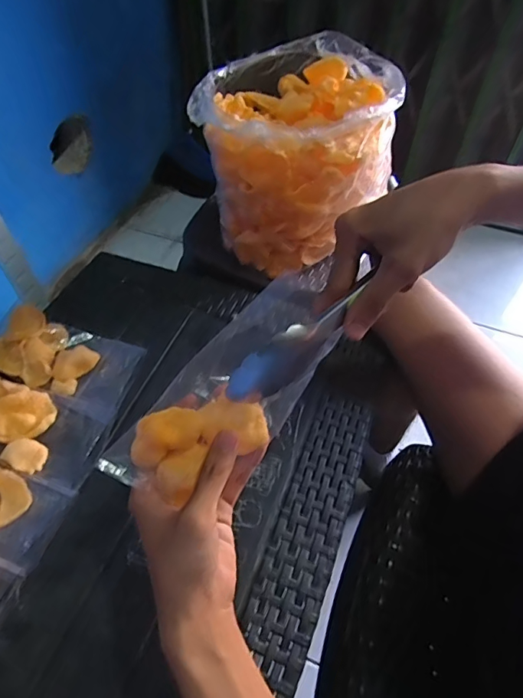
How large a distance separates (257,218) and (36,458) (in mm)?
363

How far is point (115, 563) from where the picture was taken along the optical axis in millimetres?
448

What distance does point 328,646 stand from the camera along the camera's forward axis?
523 mm

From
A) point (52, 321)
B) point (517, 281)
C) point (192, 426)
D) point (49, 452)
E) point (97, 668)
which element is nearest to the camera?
point (192, 426)

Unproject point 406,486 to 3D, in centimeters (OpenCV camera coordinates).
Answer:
(18.5, 17.3, 60.8)

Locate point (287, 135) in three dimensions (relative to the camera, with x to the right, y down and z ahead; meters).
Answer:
(0.028, -0.227, 0.485)

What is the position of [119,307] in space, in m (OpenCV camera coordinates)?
(-0.184, -0.054, 0.609)

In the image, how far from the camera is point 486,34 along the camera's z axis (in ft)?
3.495

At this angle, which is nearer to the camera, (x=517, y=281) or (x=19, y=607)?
(x=19, y=607)

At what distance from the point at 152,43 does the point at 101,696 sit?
1.417 m

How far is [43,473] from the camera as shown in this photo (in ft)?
1.609

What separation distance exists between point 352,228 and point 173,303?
33.3 cm

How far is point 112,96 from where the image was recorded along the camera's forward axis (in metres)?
1.321

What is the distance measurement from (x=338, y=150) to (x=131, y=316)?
1.053ft

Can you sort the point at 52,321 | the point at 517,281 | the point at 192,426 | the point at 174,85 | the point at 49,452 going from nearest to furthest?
1. the point at 192,426
2. the point at 49,452
3. the point at 52,321
4. the point at 517,281
5. the point at 174,85

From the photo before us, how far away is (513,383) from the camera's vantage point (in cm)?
50.6

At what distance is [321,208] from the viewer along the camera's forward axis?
552mm

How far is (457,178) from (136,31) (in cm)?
126.3

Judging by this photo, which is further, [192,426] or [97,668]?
[97,668]

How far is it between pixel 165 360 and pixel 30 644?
293 mm

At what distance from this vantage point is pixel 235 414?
1.148ft

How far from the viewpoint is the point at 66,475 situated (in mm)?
488

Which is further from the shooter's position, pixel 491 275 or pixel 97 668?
pixel 491 275
